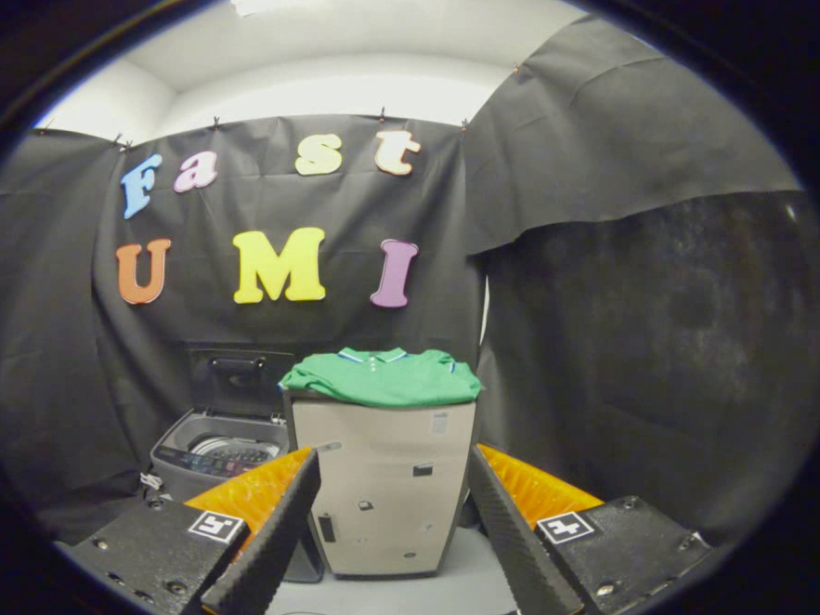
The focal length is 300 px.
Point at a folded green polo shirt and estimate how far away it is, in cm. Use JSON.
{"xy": [382, 378], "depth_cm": 61.3}
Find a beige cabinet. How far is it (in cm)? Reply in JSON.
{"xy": [387, 490], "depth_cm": 56.3}
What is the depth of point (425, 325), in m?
1.187
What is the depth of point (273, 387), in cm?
81.7
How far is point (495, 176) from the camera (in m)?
0.897
